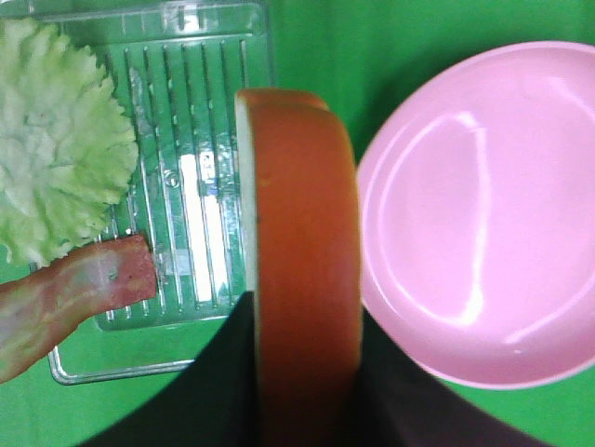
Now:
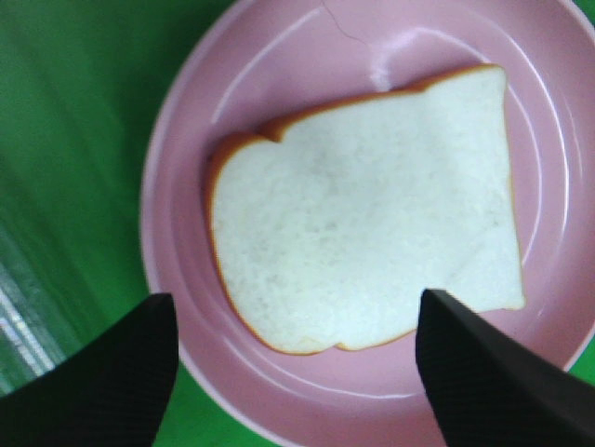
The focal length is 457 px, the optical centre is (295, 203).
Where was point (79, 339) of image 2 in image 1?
hidden
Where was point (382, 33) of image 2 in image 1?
[543, 96]
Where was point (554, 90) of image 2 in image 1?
out of view
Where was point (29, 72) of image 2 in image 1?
[322, 55]
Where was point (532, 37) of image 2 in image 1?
out of view
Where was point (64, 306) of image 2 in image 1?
hidden
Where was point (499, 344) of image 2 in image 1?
on the gripper
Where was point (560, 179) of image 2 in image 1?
out of view
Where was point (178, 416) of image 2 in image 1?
hidden
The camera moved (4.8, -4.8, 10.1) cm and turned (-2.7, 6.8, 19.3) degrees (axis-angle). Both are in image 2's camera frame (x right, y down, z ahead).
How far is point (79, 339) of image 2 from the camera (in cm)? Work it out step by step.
Same point in image 1: hidden, so can't triangulate
Depth ≈ 18.7 cm
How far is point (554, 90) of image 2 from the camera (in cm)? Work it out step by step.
Same point in image 1: out of view, so can't triangulate
Depth ≈ 20.2 cm
